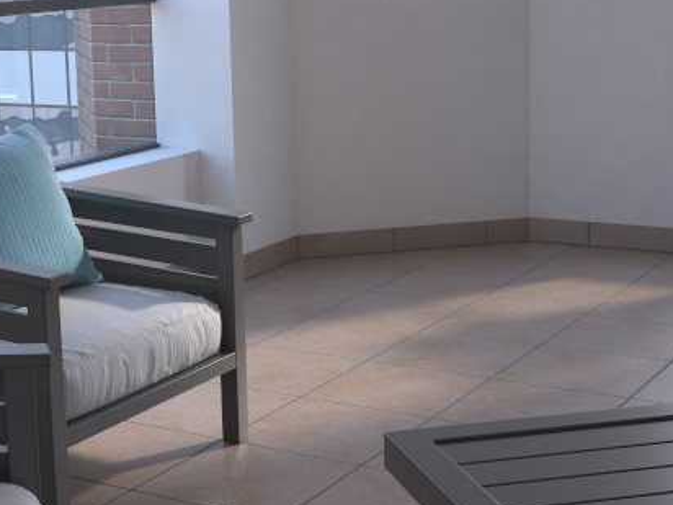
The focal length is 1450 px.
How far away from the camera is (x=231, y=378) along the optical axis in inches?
145

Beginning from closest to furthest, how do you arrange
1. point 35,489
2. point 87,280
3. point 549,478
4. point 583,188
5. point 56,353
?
1. point 549,478
2. point 35,489
3. point 56,353
4. point 87,280
5. point 583,188

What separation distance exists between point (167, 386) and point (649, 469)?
4.80 ft

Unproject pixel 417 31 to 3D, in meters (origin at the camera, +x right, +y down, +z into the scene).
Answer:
(0.32, -0.88, 5.80)

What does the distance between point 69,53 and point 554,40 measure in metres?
2.02

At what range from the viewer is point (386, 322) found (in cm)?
487

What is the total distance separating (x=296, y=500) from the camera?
3340 millimetres

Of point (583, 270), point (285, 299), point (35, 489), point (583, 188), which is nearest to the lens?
point (35, 489)

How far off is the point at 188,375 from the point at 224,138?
2.01 meters

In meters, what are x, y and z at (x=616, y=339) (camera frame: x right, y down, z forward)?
(0.86, 0.27, 4.64)

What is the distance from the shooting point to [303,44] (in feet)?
18.6

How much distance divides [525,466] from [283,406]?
1838 millimetres

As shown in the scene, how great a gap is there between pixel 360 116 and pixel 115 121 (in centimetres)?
105

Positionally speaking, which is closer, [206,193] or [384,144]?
[206,193]

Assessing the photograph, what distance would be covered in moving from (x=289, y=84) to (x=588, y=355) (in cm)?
180

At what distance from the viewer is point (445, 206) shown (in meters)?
5.98

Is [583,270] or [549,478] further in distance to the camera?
[583,270]

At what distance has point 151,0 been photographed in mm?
5358

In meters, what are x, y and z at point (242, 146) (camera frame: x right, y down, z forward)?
(-0.35, -0.40, 5.40)

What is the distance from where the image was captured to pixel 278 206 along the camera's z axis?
5673 millimetres

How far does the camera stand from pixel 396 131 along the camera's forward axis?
19.2 ft

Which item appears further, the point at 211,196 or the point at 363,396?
the point at 211,196

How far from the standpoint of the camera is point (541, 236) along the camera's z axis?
6087 mm
